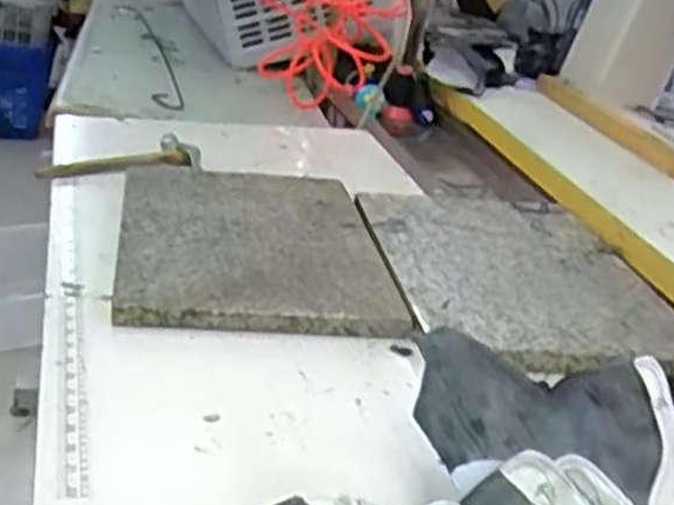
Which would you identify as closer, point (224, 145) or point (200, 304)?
point (200, 304)

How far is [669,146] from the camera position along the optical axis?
1.431 m

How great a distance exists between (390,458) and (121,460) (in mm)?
212

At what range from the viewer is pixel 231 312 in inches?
33.42

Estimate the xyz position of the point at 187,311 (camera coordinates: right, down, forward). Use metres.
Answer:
(-0.143, 0.056, 0.838)

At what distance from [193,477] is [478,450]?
0.702ft

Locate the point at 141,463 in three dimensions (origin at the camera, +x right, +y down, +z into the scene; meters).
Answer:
(-0.147, 0.160, 0.658)

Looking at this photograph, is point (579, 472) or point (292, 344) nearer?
point (579, 472)

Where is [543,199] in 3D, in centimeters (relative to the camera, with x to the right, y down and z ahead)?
(28.2, -7.3, 124.8)

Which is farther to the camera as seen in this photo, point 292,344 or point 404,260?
point 404,260

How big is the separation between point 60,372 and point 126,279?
0.153 metres

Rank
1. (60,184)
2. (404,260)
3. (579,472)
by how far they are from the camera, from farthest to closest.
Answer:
(60,184), (404,260), (579,472)

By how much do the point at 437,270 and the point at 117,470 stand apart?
1.503 feet

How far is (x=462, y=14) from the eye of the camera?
244.2cm

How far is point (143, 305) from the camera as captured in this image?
2.715ft

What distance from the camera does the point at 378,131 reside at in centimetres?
151.2

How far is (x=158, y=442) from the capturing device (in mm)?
681

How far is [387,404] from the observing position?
0.782 meters

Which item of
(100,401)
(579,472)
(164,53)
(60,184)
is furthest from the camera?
(164,53)

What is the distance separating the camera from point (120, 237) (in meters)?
0.968

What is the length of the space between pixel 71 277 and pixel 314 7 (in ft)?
3.435

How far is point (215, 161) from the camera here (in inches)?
49.61

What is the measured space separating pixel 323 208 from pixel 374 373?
341 mm
